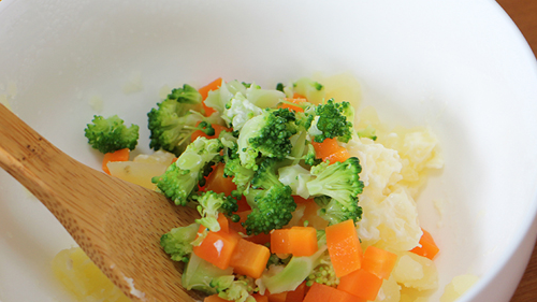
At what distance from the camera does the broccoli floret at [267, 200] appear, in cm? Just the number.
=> 27.3
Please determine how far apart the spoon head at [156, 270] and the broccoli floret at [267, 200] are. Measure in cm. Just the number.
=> 4.3
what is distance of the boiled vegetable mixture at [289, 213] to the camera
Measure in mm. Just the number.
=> 277
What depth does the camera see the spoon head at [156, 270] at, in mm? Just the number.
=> 270
